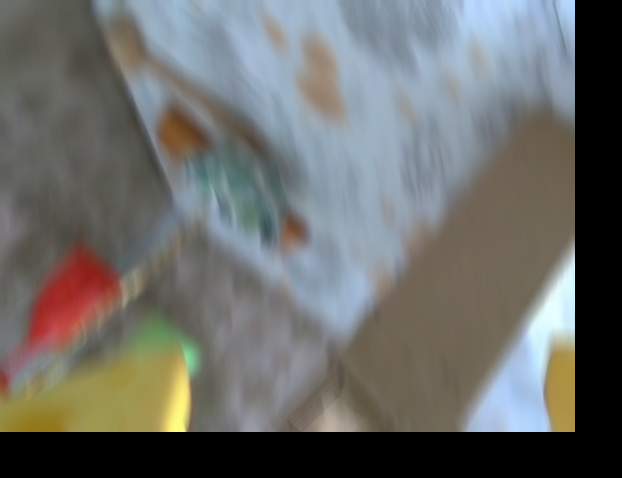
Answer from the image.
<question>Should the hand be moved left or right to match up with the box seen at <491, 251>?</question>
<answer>Right.</answer>
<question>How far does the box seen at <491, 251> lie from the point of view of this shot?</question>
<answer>Approx. 21.8 centimetres.</answer>
